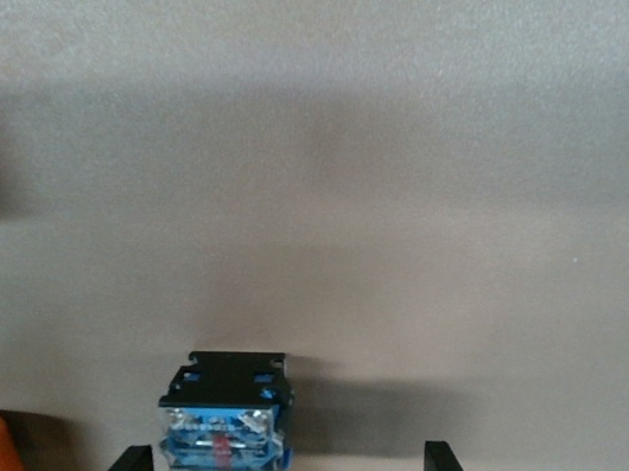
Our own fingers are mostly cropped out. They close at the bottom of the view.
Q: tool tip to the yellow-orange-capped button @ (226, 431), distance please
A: 4.1 centimetres
